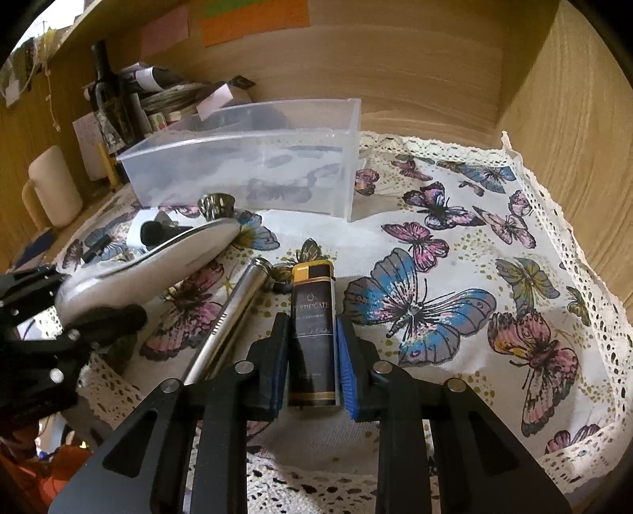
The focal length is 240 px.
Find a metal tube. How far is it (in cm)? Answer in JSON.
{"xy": [230, 324], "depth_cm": 12.4}
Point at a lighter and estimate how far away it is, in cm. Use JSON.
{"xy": [315, 336], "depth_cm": 10.8}
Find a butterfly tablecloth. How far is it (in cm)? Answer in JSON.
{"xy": [455, 297], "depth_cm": 12.9}
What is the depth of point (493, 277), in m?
0.127
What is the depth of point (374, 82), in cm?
30.4
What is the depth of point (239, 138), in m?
0.164
